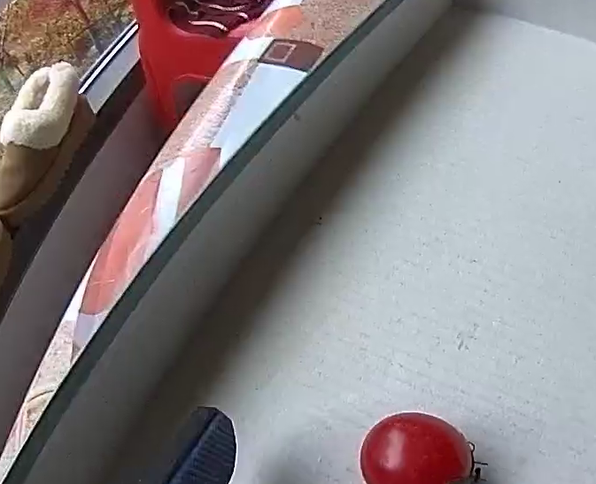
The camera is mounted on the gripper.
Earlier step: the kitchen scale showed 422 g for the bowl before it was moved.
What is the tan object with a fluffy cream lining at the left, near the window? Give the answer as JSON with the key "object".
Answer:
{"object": "slipper"}
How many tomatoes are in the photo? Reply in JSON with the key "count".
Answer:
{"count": 1}
What is the depth value of the white tray @ column 595, row 192? Use metres. Reply in plain English.
Answer:
Estimated at 0.165 m.
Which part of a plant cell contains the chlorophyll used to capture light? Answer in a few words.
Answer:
The chloroplasts
distance camera the surface at column 352, row 262
Use metres. Reply in plain English.
Answer:
The surface at column 352, row 262 sits about 0.163 m away.
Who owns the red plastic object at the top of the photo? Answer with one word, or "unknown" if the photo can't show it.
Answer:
Unknown
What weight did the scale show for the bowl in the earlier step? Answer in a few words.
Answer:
422 g
